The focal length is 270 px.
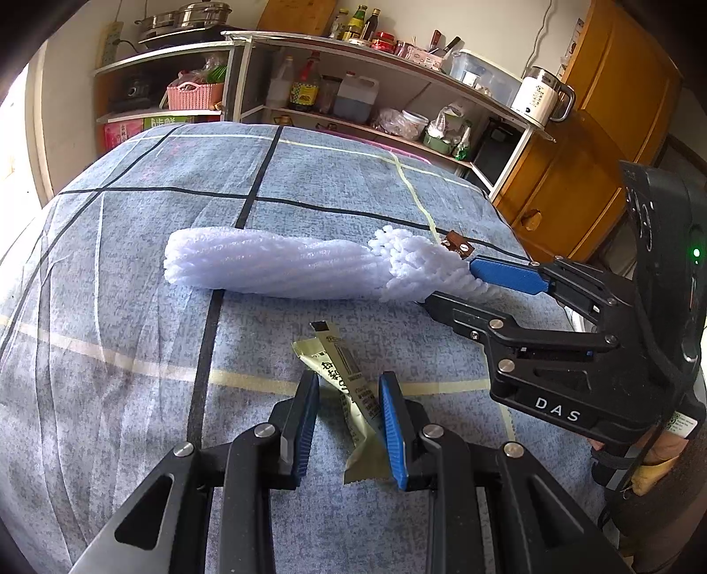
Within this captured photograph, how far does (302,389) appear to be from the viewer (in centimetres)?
10.3

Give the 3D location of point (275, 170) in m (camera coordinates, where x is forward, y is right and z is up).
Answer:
(0.243, -0.076, 0.141)

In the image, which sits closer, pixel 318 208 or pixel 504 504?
pixel 504 504

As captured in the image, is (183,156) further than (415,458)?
Yes

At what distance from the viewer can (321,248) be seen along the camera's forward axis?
0.140 meters

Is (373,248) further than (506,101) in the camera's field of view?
No

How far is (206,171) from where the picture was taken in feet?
0.702

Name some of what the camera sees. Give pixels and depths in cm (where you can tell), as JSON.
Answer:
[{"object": "yellow-green sachet wrapper", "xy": [349, 379], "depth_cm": 11.2}, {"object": "sleeve", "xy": [415, 269], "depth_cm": 15.3}, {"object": "blue checked cloth", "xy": [110, 309]}]

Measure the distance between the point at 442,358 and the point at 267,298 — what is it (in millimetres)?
108

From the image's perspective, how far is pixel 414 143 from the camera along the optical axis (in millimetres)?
1006

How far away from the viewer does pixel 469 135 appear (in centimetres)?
95.0

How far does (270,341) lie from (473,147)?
4.570 feet

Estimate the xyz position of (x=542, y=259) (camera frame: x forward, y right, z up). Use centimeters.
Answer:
(123.1, 108.3, 28.0)

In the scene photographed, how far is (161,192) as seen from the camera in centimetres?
17.8

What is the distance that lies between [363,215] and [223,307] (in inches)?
5.81

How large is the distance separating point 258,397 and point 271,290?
54mm

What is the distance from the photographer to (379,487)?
0.332 feet

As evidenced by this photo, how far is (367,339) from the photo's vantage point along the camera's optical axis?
0.490 ft
